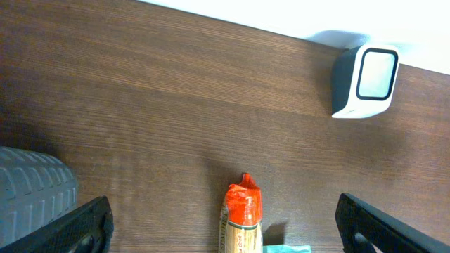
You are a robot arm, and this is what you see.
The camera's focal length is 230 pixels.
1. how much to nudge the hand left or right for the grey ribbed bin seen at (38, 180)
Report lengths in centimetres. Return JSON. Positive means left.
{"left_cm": 19}
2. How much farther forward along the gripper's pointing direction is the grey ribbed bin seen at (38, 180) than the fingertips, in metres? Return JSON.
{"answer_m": 0.11}
